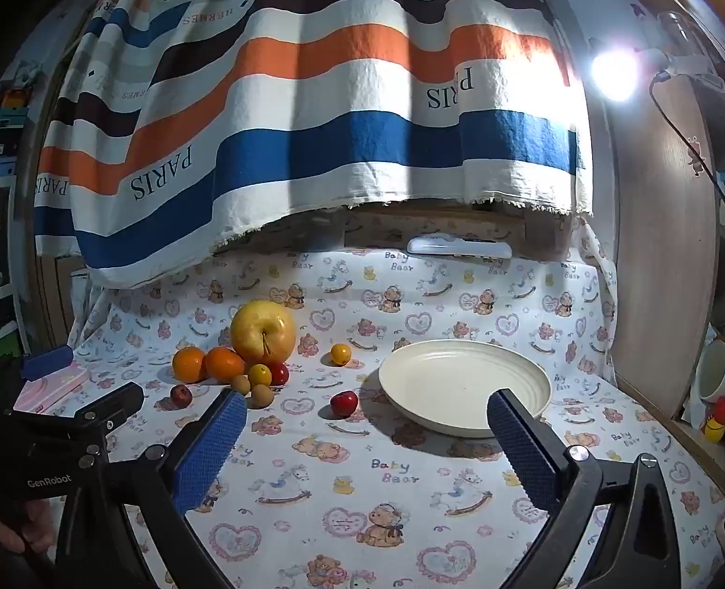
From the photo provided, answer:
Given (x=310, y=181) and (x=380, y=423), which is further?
(x=310, y=181)

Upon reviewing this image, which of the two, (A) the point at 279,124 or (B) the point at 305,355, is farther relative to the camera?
(B) the point at 305,355

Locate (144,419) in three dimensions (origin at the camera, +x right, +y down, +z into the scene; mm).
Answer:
(-233, 129, 222)

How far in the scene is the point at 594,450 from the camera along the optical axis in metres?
0.182

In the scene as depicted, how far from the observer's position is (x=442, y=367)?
35.0cm

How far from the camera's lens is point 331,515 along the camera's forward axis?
0.151 meters

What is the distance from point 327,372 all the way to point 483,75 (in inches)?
16.79

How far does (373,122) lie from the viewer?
0.285 metres

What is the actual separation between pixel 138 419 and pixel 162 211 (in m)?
0.280

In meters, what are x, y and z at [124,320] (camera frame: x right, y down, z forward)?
(-0.449, 0.043, 0.406)

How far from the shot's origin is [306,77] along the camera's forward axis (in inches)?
11.49

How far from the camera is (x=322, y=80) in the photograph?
0.288 meters

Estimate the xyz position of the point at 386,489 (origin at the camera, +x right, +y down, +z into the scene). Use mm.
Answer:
(17, 141, 175)

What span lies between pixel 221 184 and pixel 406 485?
1.069 ft

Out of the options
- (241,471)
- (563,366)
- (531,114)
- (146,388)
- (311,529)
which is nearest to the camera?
(311,529)

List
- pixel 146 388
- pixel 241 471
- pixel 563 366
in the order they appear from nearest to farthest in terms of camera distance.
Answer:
pixel 241 471, pixel 146 388, pixel 563 366

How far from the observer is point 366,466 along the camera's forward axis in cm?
19.9

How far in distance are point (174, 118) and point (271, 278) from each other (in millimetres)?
301

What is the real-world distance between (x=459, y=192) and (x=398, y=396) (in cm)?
28.3

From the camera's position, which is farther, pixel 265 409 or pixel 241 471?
pixel 265 409

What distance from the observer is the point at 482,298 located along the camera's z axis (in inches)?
14.65

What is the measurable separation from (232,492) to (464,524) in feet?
0.543

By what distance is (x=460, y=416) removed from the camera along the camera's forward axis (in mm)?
253
